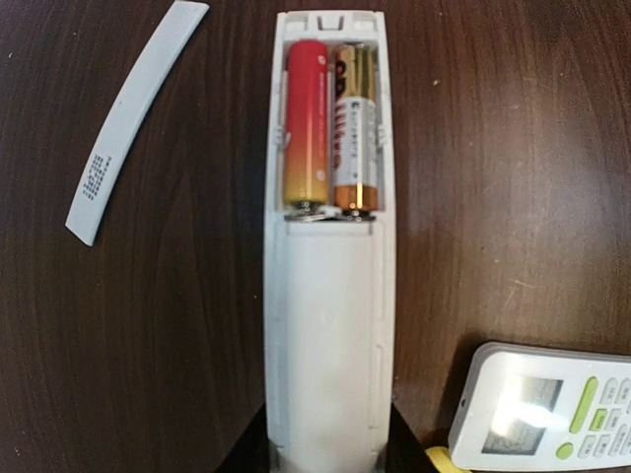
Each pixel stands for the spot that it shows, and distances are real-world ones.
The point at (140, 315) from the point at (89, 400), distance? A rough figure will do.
89 mm.
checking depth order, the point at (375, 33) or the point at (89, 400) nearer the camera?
The point at (375, 33).
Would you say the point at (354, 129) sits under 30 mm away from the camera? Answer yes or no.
No.
